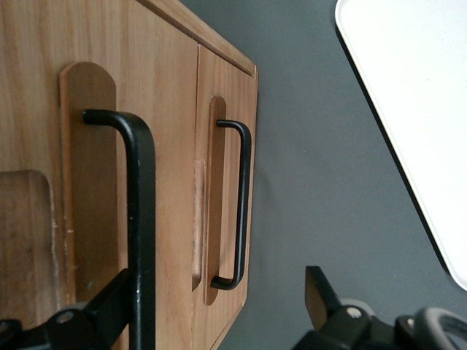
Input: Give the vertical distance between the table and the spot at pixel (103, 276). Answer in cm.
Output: 28.4
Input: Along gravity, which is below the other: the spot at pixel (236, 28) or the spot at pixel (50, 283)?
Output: spot at pixel (236, 28)
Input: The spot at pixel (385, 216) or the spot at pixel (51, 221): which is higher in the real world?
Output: spot at pixel (51, 221)
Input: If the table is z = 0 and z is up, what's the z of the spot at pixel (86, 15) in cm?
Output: 28.3
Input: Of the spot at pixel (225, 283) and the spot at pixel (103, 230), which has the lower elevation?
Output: spot at pixel (225, 283)
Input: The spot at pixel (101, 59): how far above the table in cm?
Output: 27.6
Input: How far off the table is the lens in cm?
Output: 38.6
